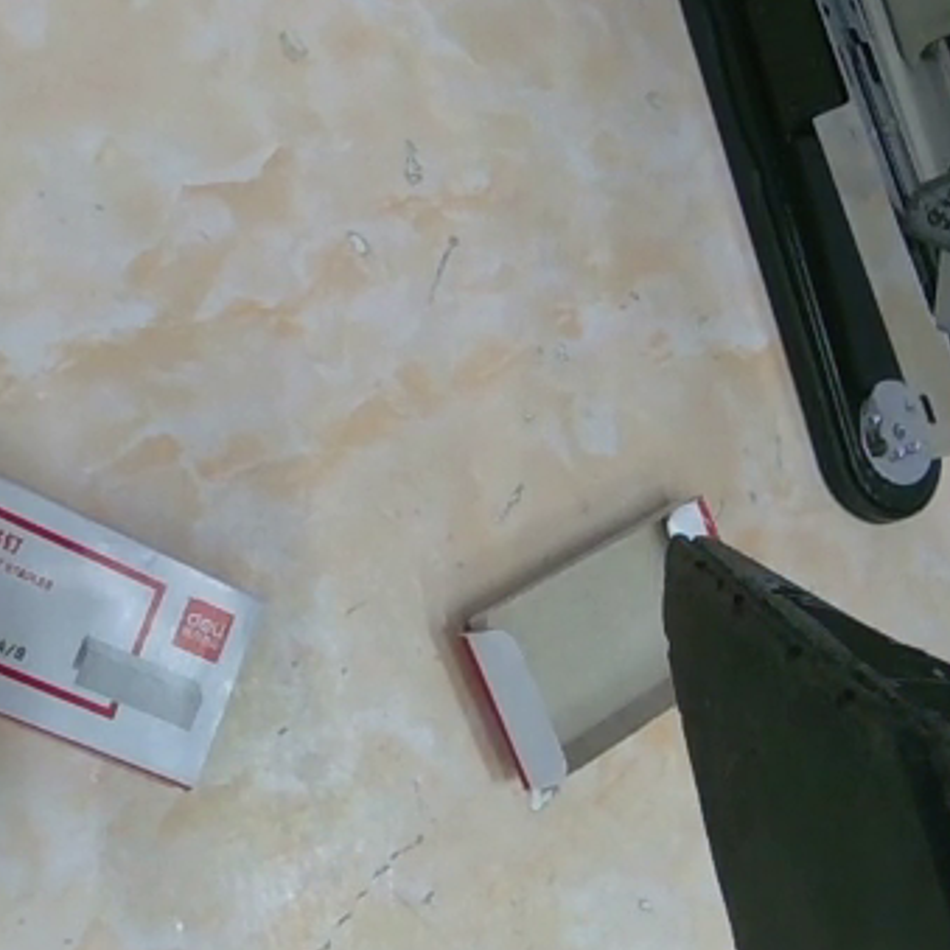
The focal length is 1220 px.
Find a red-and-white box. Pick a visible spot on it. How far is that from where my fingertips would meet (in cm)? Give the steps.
Where the fingertips would meet: pixel (311, 569), depth ≈ 14.9 cm
Red-and-white box: pixel (105, 643), depth ≈ 22.3 cm
Ahead = object depth - fingertip depth = 22.3 - 14.9 = 7.4 cm
Right of the fingertips ≈ -3.8 cm
Down from the fingertips ≈ 2.3 cm
Distance = √(ahead² + right² + down²) = √(7.4² + (-3.8)² + 2.3²) = 8.6 cm
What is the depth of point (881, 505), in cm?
31.9
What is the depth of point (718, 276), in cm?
31.7
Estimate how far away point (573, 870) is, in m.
0.272
